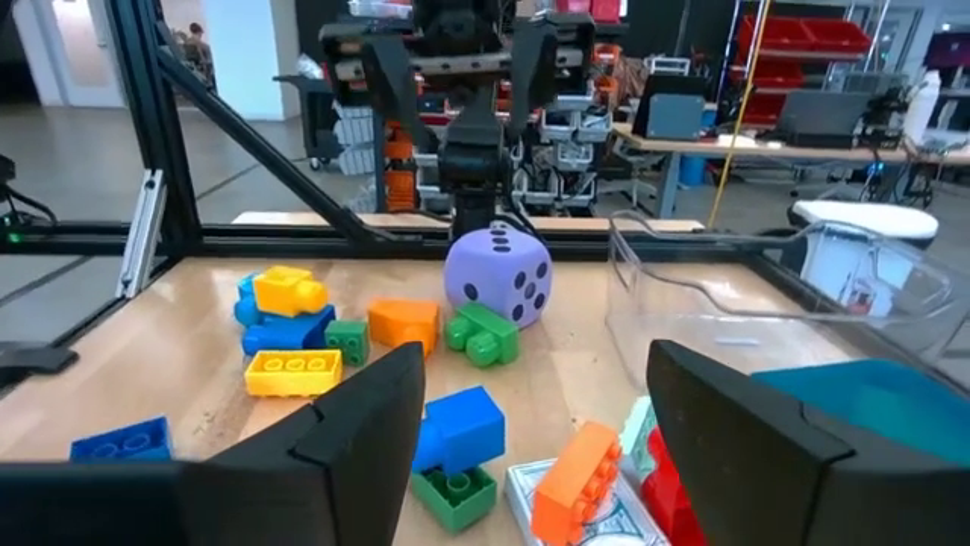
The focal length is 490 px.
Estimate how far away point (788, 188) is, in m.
4.32
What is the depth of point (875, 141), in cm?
222.6
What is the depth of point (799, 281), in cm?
56.2
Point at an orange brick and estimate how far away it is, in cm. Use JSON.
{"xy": [581, 476], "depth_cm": 24.6}
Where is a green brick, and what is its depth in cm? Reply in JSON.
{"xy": [459, 498], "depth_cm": 27.2}
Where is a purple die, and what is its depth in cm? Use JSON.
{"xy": [500, 263], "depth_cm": 43.9}
